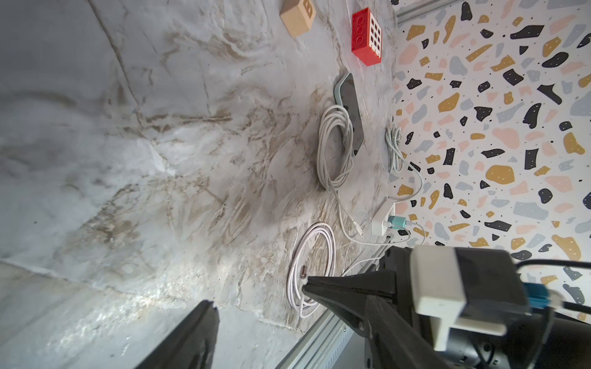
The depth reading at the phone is 391 mm.
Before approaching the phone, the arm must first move 102 mm right and 64 mm up.
